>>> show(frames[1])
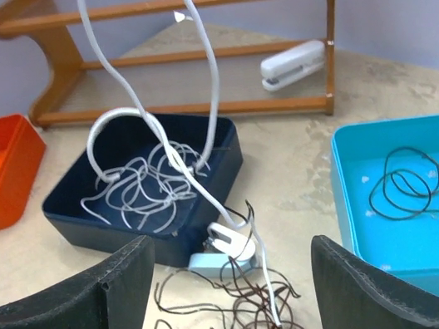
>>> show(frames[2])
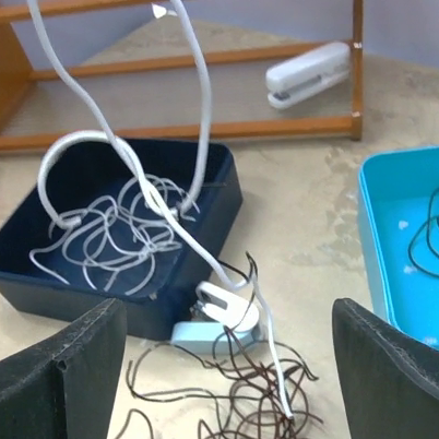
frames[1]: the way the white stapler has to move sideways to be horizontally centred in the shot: left.
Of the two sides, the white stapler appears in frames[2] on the right.
